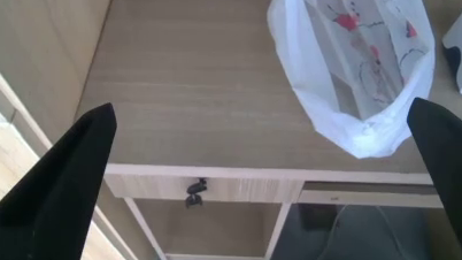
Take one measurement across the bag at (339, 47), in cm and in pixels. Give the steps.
Real size ~ 19.4 cm
Edge pixels: (284, 69), (426, 13)
Apparent size = sqrt((426 - 284)**2 + (69 - 13)**2) = 153 px
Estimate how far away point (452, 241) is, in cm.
101.2
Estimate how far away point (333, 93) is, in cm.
46.0
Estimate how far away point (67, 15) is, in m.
0.485
